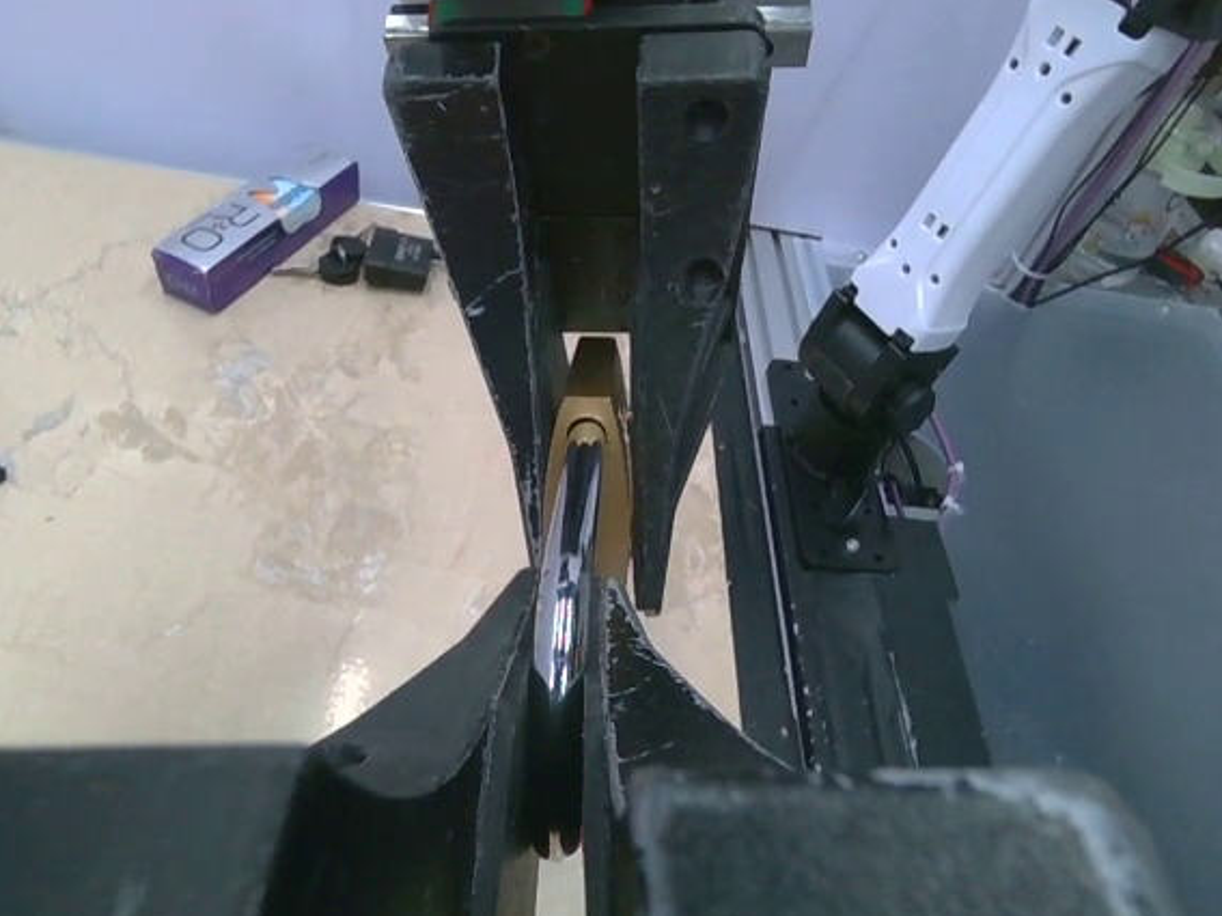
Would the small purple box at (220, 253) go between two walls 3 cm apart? no
